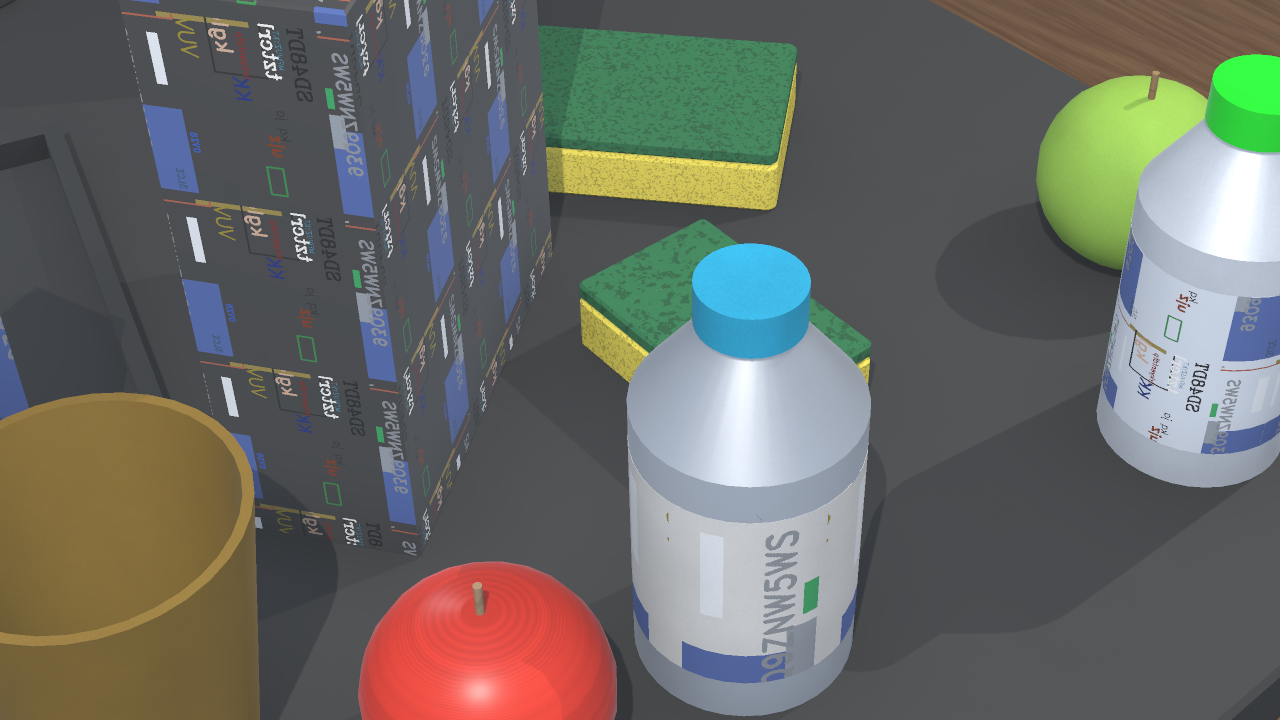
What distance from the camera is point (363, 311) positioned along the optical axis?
554 mm

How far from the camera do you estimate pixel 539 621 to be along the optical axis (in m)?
0.519

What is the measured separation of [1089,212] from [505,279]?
0.200 metres

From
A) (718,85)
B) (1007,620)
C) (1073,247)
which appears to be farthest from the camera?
(718,85)

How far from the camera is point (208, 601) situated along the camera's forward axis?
48.6 cm

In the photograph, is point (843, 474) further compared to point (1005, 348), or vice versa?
point (1005, 348)

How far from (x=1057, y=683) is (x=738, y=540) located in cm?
12.0

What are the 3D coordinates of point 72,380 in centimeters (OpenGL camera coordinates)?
(-19.2, -0.7, -67.9)

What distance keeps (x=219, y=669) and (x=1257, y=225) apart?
0.313m

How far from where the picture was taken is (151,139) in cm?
53.1

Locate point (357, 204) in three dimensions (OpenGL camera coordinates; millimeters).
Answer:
(-75, 41, -528)

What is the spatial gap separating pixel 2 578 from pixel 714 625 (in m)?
0.192

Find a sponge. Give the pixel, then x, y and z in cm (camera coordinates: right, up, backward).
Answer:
(666,116), at (1.0, 9.0, -74.3)

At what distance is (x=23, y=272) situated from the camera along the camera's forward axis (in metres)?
0.722

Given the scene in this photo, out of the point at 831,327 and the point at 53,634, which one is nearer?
the point at 53,634

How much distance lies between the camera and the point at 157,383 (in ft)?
2.165

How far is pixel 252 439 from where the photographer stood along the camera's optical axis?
1.974ft

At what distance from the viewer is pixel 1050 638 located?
0.591 meters
